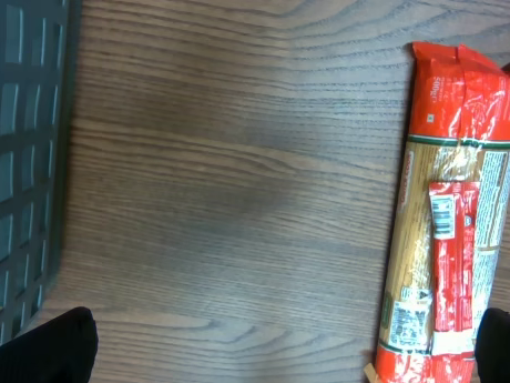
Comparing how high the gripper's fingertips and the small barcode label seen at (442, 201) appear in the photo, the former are lower.
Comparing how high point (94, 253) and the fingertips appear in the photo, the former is higher.
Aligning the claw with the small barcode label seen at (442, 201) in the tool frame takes 4.6 inches right and 1.6 inches down.
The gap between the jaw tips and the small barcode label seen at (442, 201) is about 8.0 inches.
